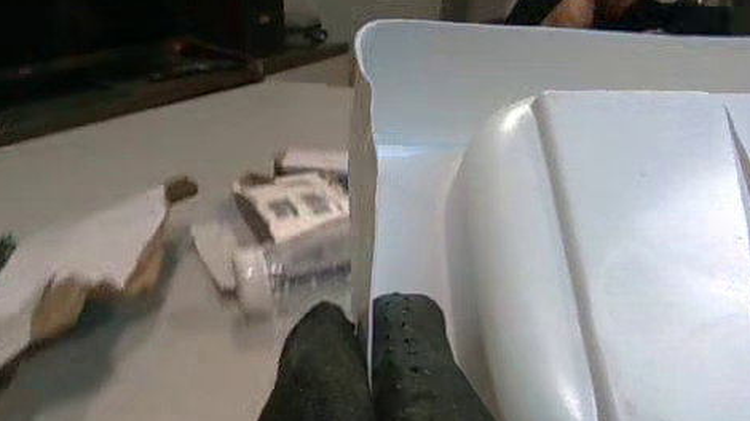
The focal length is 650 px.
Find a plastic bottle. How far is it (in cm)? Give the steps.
Pixel: (284, 275)
Endpoints: (287, 241), (302, 302)
Apparent size = sqrt((302 - 287)^2 + (302 - 241)^2) = 63 px
Physical size: about 3.3 cm
Distance from the camera = focal length * physical size / apparent size = 650 * 3.3 / 63 = 34.0 cm
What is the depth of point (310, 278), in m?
0.337
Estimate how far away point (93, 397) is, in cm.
28.1
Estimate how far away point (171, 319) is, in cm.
33.9
